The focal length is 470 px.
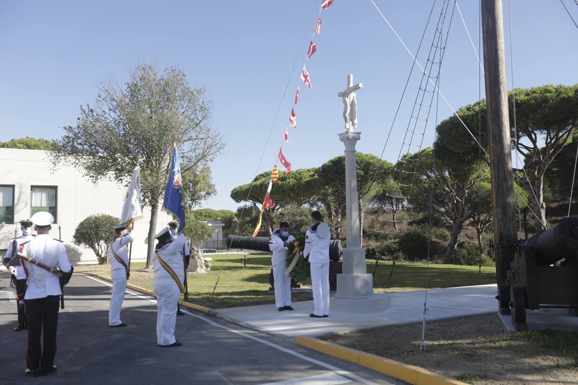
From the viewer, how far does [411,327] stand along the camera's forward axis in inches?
301

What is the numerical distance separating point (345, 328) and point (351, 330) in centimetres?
20

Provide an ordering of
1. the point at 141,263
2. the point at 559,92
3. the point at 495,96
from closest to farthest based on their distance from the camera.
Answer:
the point at 495,96, the point at 559,92, the point at 141,263

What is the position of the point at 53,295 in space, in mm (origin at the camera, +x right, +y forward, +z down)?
(-2877, 5715, 1264)

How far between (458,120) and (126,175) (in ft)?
54.4

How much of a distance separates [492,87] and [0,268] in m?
28.8

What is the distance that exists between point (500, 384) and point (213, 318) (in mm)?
5910

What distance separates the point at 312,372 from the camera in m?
5.45

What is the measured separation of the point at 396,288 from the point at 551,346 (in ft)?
27.3

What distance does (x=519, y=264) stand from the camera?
7207 mm

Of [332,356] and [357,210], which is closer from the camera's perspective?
[332,356]

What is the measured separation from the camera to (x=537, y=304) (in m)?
6.76

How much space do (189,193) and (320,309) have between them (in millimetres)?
18281

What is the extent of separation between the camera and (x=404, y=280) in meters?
16.8

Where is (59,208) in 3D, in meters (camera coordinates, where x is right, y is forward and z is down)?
(-15.20, 30.98, 1.06)

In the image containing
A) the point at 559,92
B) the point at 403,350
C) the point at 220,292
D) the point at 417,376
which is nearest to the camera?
the point at 417,376

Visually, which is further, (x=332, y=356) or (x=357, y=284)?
(x=357, y=284)

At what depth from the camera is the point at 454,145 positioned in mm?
23297

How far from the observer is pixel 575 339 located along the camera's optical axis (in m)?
6.21

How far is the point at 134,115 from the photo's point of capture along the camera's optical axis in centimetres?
2091

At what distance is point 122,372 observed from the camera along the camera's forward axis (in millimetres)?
5496

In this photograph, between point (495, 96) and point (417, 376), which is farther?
point (495, 96)

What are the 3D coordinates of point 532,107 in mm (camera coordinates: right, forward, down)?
(10745, 20594, -3764)
